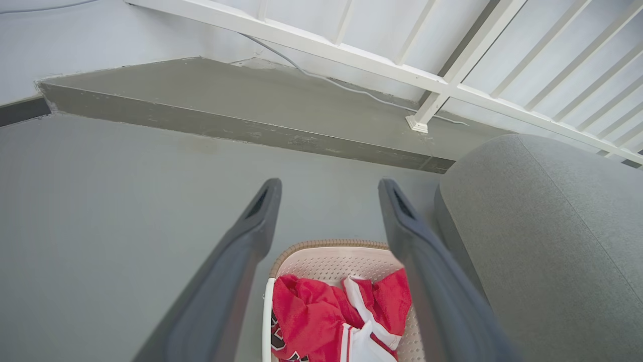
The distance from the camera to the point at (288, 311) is 35.8 cm.
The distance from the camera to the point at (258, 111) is 63.8 cm.
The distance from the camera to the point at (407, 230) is 7.3 cm.
